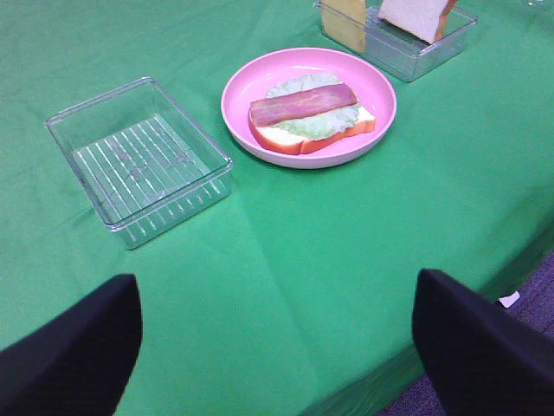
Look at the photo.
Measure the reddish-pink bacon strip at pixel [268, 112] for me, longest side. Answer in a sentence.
In real life, the reddish-pink bacon strip at pixel [268, 112] is about 128 millimeters long.
